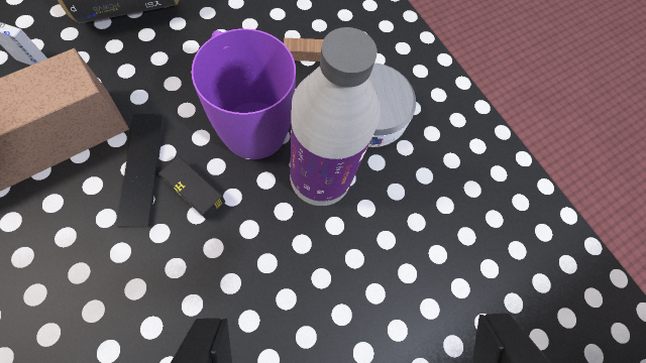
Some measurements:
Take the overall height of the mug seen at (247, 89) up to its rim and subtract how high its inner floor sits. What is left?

9.7 cm

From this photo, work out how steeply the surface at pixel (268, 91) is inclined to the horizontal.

83°

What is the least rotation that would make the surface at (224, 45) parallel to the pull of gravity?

1°

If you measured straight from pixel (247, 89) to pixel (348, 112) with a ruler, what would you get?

18.6 cm

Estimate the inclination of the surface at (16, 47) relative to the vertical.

0°

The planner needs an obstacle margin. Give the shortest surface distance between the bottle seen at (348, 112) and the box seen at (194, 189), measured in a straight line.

6.5 cm

